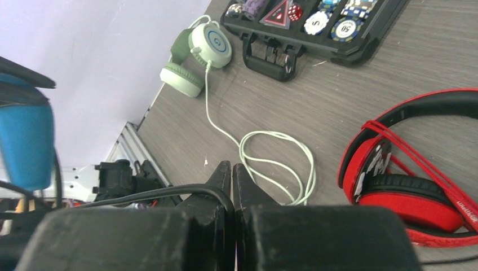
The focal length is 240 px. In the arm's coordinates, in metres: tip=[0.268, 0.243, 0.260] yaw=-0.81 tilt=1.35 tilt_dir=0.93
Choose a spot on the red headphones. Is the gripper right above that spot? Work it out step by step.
Red headphones: pixel (435, 209)
Where the gripper would land: (343, 210)
Gap right in the image ≈ 0.097 m
Gap up in the image ≈ -0.016 m
Image right, in the arm's axes = (cos(yaw), sin(yaw)) = (cos(-0.81), sin(-0.81)) = (0.689, -0.724)
Image up, in the arm's axes = (-sin(yaw), cos(yaw)) = (0.724, 0.689)
Move = gap right · image right + gap up · image up = 0.097 · (0.689, -0.724) + (-0.016) · (0.724, 0.689) = (0.055, -0.081) m
Goal = tip + move = (0.268, 0.243) + (0.055, -0.081) = (0.323, 0.162) m
Distance to move = √(0.055² + (-0.081)²) = 0.098 m
Lined up (within 0.02 m)? 0.098 ≥ 0.02, so no
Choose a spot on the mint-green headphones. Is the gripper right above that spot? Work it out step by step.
Mint-green headphones: pixel (201, 42)
Where the gripper would land: (343, 210)
Gap right in the image ≈ -0.190 m
Gap up in the image ≈ 0.334 m
Image right, in the arm's axes = (cos(yaw), sin(yaw)) = (cos(-0.81), sin(-0.81)) = (0.689, -0.724)
Image up, in the arm's axes = (-sin(yaw), cos(yaw)) = (0.724, 0.689)
Move = gap right · image right + gap up · image up = -0.190 · (0.689, -0.724) + 0.334 · (0.724, 0.689) = (0.111, 0.368) m
Goal = tip + move = (0.268, 0.243) + (0.111, 0.368) = (0.379, 0.611) m
Distance to move = √(0.111² + 0.368²) = 0.384 m
Lined up (within 0.02 m)? 0.384 ≥ 0.02, so no
